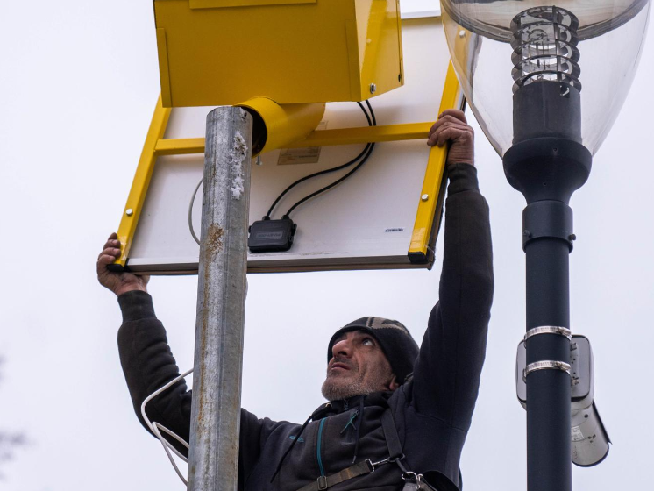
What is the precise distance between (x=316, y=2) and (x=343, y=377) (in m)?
2.20

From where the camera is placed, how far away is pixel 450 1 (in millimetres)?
6084

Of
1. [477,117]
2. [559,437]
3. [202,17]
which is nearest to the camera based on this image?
[559,437]

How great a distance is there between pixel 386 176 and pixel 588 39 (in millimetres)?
3301

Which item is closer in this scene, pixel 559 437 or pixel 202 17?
pixel 559 437

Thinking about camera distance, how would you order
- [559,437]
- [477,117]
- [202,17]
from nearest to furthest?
[559,437] → [477,117] → [202,17]

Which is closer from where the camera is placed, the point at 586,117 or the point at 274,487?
the point at 586,117

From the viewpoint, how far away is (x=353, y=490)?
8.53 meters

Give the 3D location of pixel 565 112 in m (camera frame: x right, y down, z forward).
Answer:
(0.56, -0.31, 5.57)

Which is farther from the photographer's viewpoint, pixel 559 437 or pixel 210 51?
pixel 210 51

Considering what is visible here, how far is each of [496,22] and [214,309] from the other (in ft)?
3.24

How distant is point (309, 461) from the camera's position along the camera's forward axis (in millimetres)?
8964

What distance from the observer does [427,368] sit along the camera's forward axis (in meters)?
8.84

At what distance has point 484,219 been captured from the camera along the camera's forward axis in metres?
9.01

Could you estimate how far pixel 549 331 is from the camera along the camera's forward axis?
16.9 ft

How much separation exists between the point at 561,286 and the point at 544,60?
0.65m

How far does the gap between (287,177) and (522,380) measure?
4.13m

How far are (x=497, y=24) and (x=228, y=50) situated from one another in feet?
8.84

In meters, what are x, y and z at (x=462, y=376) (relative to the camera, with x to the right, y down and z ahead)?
(0.50, 0.49, 8.80)

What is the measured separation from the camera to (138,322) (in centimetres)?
996

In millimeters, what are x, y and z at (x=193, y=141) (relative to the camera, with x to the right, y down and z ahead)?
(-556, -432, 9836)

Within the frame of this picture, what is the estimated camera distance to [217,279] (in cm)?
565

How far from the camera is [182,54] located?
8517 millimetres
